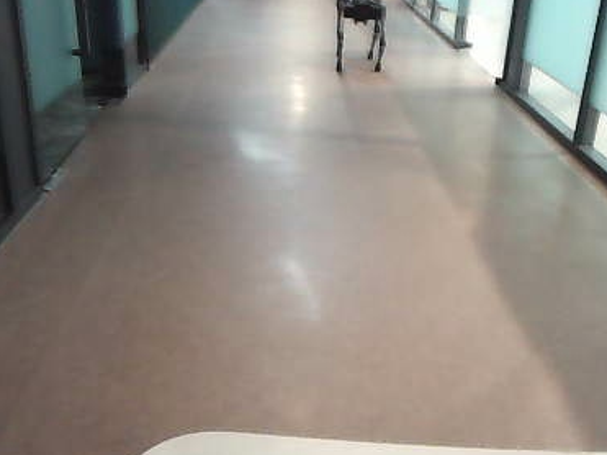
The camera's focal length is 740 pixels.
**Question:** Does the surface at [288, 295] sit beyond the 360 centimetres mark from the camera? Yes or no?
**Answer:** no

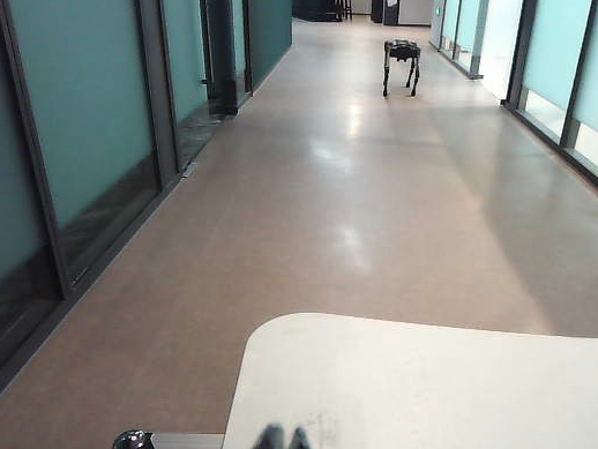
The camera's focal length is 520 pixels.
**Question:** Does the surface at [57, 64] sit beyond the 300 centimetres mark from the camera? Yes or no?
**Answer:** no

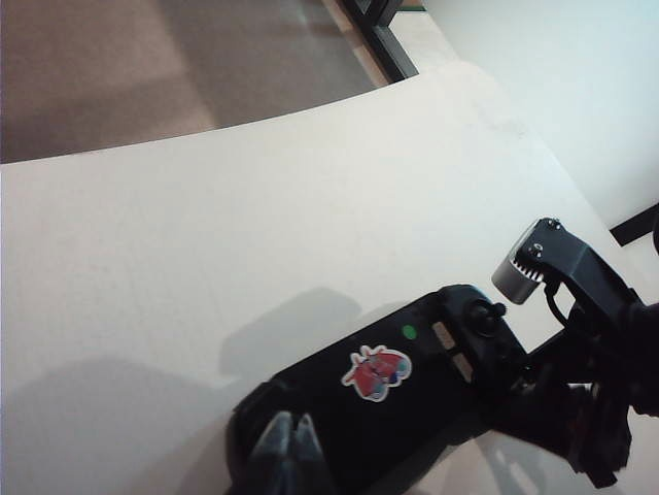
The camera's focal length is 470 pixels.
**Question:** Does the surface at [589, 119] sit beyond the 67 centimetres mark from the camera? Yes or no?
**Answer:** yes

